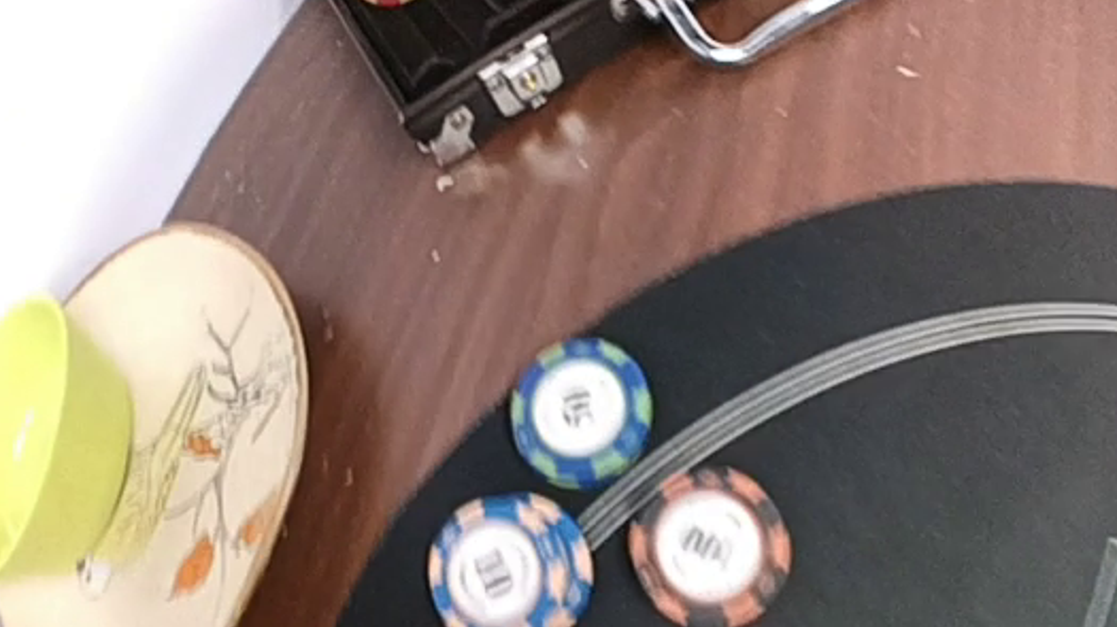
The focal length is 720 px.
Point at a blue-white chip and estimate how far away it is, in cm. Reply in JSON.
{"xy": [584, 400], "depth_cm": 19.9}
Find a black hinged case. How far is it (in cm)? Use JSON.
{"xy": [475, 54], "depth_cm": 22.2}
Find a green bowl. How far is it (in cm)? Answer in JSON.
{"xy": [39, 394], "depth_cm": 22.3}
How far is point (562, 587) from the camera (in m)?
0.184
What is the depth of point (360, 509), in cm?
21.2
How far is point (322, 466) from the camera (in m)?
0.220
